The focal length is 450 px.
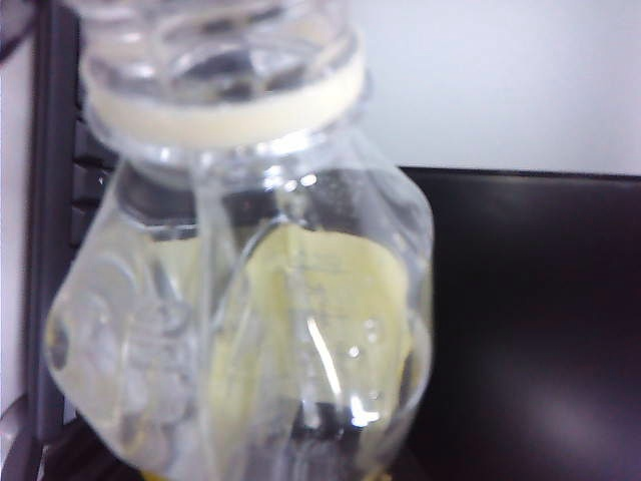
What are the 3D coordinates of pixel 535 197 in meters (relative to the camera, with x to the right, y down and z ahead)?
(0.096, -0.019, 0.211)

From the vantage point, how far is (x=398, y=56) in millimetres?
327

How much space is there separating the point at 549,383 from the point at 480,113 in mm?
187

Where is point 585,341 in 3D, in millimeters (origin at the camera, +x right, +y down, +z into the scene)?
(115, 45, 203)

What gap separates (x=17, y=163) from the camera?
0.20m

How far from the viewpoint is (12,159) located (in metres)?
0.19

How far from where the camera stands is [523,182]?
0.21 m

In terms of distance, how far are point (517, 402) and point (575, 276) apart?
63 millimetres

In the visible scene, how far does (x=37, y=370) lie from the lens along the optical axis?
191mm

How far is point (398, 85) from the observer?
327 mm

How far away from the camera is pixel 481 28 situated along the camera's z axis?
319mm

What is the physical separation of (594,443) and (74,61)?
282 mm

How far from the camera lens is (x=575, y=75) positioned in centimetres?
30.6

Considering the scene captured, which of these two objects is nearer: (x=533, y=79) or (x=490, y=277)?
(x=490, y=277)

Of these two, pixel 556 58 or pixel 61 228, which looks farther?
pixel 556 58

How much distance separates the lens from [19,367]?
20.3 cm

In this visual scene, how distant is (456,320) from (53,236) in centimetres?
18.2

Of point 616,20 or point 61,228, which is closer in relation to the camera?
point 61,228

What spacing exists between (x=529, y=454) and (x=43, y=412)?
0.697ft

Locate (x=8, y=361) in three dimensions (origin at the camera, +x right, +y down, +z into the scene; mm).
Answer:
(-138, 53, 198)

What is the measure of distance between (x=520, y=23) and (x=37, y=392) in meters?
0.35
